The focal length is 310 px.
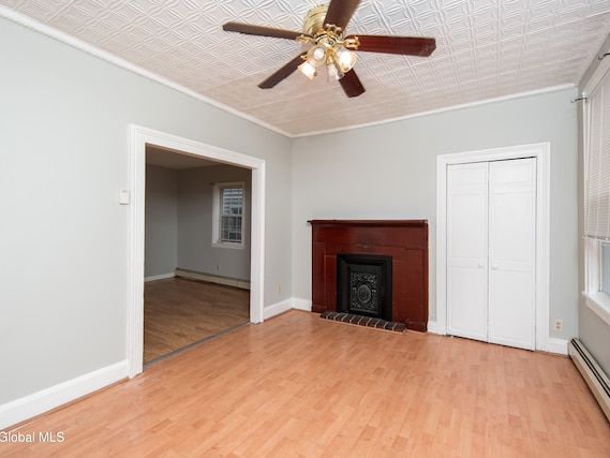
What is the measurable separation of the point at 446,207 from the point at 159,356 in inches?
133

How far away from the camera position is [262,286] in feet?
13.3

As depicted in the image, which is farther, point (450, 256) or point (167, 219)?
point (167, 219)

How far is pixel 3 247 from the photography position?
1893 mm

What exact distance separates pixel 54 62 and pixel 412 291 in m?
3.86

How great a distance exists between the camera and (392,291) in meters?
3.84

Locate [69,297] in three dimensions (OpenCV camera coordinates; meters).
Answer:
(-1.68, 0.49, 2.20)

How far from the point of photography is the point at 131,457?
1.69 meters

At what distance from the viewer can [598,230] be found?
243cm

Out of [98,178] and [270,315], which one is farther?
[270,315]

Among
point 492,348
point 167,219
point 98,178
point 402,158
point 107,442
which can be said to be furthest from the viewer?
point 167,219

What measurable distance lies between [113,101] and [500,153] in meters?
3.65

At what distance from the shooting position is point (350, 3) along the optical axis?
4.57ft

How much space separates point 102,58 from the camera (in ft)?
7.69

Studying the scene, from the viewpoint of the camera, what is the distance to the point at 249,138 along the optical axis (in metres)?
3.84

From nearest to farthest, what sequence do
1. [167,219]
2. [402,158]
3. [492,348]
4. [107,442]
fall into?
[107,442] < [492,348] < [402,158] < [167,219]

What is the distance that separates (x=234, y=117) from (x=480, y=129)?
271cm

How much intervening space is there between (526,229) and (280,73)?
2.85 meters

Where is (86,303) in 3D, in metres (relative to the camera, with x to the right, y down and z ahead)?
(-1.62, 0.55, 2.30)

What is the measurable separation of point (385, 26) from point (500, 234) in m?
2.41

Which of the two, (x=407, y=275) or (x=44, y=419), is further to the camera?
(x=407, y=275)

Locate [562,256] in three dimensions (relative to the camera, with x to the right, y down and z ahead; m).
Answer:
(2.48, 0.27, 3.09)

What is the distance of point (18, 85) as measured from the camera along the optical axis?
1.94 m
